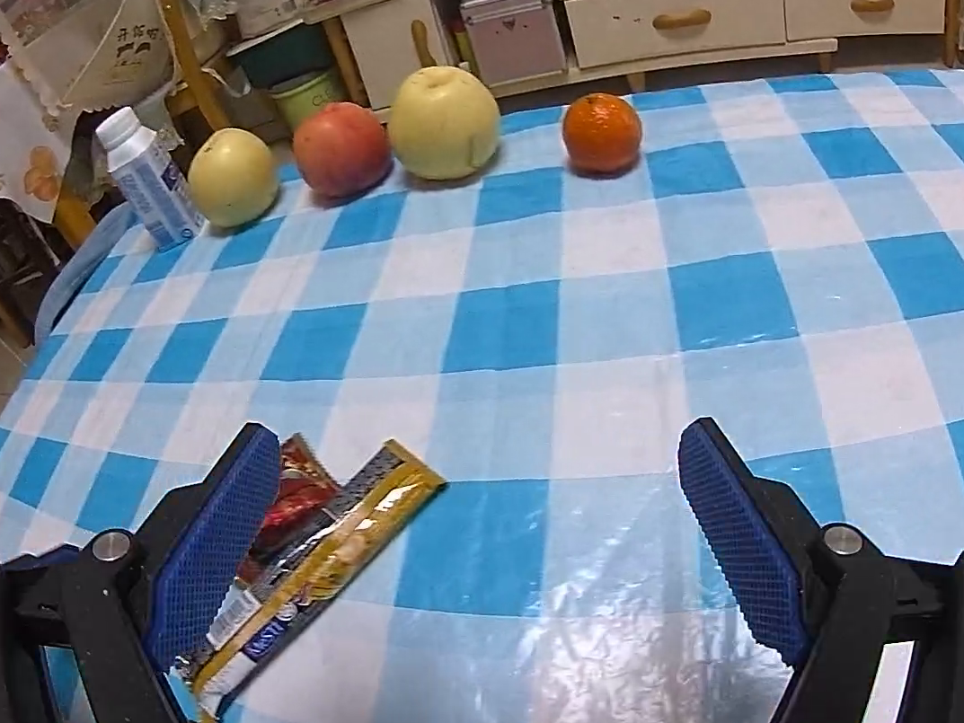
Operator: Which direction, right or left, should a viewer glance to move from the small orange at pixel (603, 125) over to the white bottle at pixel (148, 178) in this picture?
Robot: left
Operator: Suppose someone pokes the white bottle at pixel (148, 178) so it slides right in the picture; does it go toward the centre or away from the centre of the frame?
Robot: toward the centre
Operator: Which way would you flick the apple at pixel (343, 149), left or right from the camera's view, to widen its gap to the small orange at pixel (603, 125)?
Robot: left
